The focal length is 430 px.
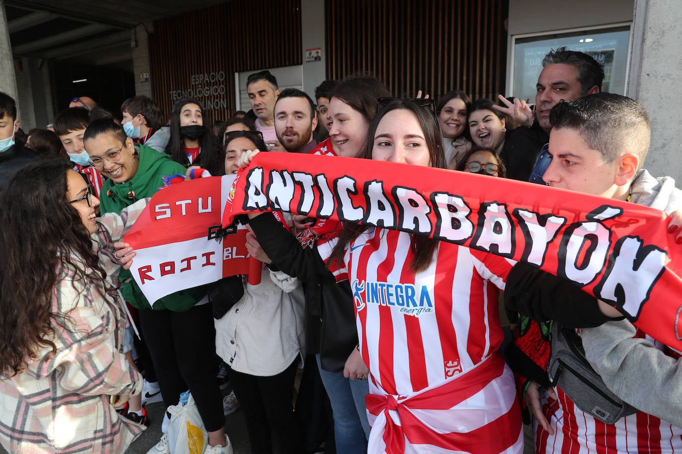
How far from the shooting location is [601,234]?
1057 mm

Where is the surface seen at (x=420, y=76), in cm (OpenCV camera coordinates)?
(129, -245, 700)

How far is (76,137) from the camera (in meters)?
3.85

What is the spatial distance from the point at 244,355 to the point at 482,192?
153cm

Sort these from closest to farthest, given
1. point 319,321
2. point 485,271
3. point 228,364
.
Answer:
point 485,271 → point 319,321 → point 228,364

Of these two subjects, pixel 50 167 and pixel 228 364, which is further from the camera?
pixel 228 364

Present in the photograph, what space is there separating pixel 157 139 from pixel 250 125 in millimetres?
1193

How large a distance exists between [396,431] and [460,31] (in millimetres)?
6463

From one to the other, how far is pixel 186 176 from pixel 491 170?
1794mm

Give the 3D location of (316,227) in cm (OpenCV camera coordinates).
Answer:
(-11, 0, 190)

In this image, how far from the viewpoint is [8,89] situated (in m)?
5.50

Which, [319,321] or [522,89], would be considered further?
[522,89]

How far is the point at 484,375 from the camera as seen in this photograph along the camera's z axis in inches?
55.9

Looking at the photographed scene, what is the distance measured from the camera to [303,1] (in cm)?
787

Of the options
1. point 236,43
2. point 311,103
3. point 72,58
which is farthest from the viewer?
point 72,58

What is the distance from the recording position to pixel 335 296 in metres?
1.79

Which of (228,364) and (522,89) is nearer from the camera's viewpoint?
(228,364)

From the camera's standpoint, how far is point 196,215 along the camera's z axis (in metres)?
2.25

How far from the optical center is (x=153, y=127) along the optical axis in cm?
429

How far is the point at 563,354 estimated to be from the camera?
1.29m

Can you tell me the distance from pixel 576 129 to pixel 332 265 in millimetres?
968

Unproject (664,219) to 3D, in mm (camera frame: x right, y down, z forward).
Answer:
(744, -17, 993)

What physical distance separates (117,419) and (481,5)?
6671 mm
